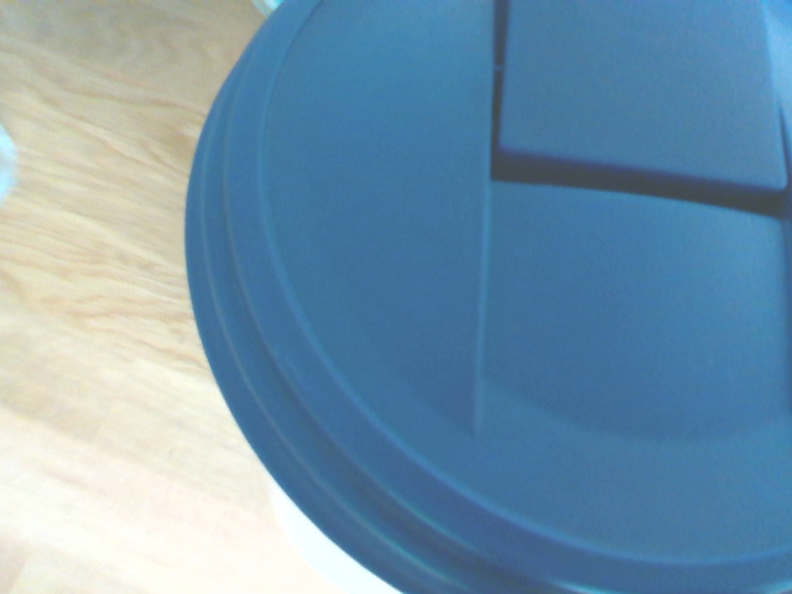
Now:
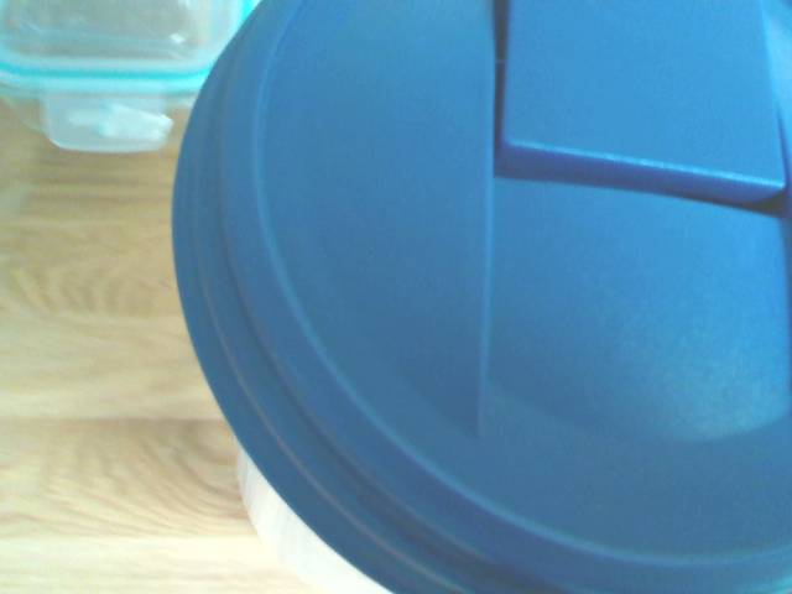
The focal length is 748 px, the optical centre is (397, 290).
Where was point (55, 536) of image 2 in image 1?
[207, 380]
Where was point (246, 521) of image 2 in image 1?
hidden
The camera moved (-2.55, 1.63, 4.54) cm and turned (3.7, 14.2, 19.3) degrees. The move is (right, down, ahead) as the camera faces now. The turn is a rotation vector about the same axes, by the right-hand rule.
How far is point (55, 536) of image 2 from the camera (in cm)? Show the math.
In image 1: (207, 380)
Lens distortion: small
Corrected for the turn = (207, 380) rotated by (-3.7, -14.2, -19.3) degrees = (47, 537)
Parallax in x = 47 - 55 = -8 px, too small to triangulate
Estimated depth ~ 30.9 cm
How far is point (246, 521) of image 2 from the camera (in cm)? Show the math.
In image 1: hidden, so can't triangulate
Estimated depth ~ 32.4 cm
